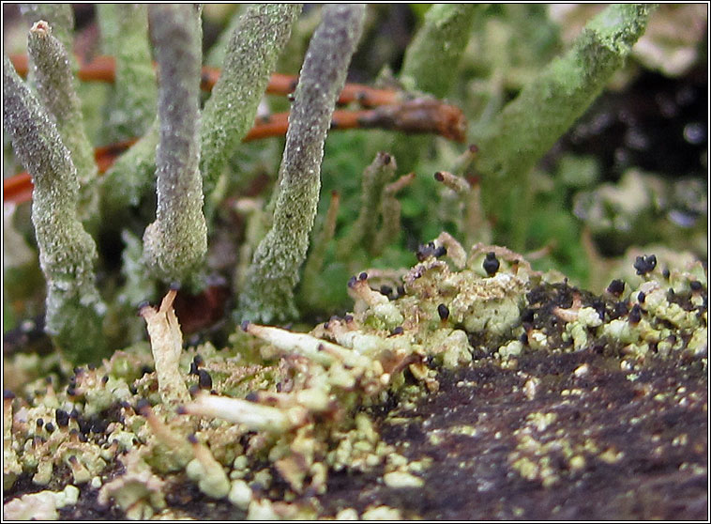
How distant is the orange pine needle at pixel (277, 122) from the upright lichen podetium at pixel (300, 165)? (Unit: metres)
0.013

need distance point (178, 163) to point (237, 64)
(Unit: metres)
0.007

How far does the orange pine needle at pixel (277, 122) lie from the point of view of this shot? (Unit: metres)
0.056

Find the depth of the upright lichen podetium at pixel (300, 165). (Unit: metres)
0.044

Estimate the real-world distance between point (479, 423) and point (592, 78). (Unit: metres)
0.018

